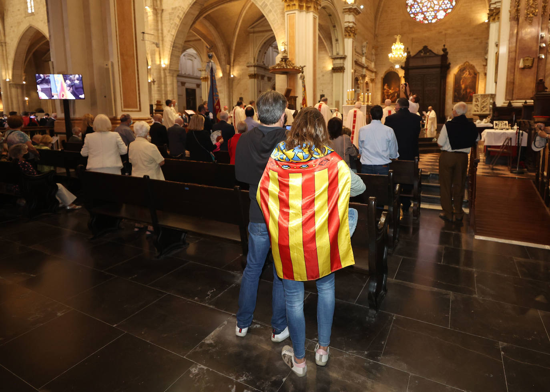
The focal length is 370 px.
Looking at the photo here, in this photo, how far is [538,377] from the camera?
88.9 inches

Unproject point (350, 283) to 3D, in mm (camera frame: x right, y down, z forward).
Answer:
(724, 833, 3549)

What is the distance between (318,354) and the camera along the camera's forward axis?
2.37 metres

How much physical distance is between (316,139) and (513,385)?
73.2 inches

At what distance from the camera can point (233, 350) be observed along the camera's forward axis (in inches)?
101

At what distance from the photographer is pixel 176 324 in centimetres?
288

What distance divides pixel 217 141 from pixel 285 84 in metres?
7.32

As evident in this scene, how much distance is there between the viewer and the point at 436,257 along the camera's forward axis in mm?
4129

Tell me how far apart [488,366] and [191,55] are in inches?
1285

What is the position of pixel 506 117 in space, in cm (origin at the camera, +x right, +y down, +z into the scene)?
(732, -247, 1177)

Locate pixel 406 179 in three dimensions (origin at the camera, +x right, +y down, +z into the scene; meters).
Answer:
(1.92, -0.24, 5.44)

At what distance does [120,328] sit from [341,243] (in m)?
1.86

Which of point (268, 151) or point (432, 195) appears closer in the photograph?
point (268, 151)

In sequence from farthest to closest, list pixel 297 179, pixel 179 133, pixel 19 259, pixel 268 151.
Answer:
pixel 179 133
pixel 19 259
pixel 268 151
pixel 297 179

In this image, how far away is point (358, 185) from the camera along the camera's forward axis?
2133mm

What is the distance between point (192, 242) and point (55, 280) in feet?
5.11

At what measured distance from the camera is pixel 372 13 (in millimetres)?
23109

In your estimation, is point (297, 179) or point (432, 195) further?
point (432, 195)

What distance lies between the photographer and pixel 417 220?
5.50 meters

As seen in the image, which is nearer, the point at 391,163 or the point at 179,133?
the point at 391,163

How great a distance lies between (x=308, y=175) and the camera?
1979 mm

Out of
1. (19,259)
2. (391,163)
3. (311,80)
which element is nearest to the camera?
(19,259)

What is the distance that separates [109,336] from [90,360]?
27 cm
